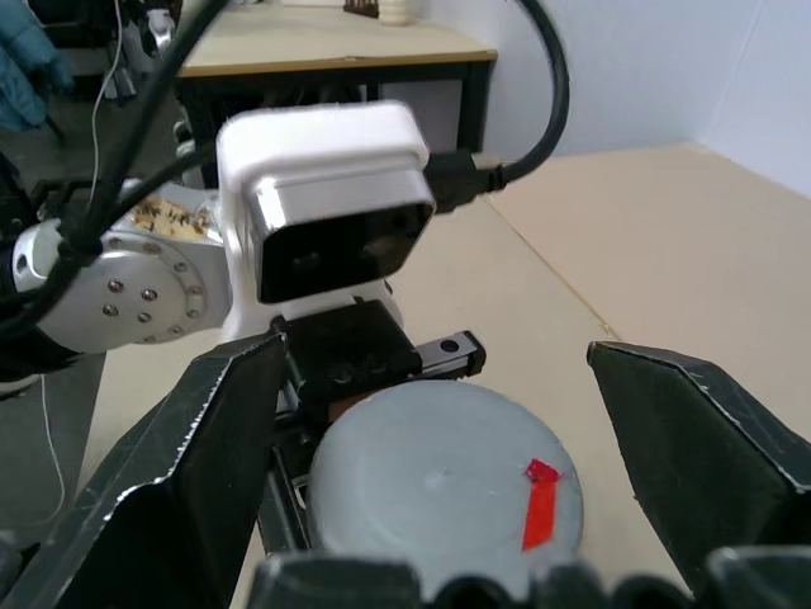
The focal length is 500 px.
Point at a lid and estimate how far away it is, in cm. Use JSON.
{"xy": [444, 489], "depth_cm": 9.0}
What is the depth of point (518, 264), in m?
0.480
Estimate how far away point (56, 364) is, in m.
0.222
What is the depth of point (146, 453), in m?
0.060
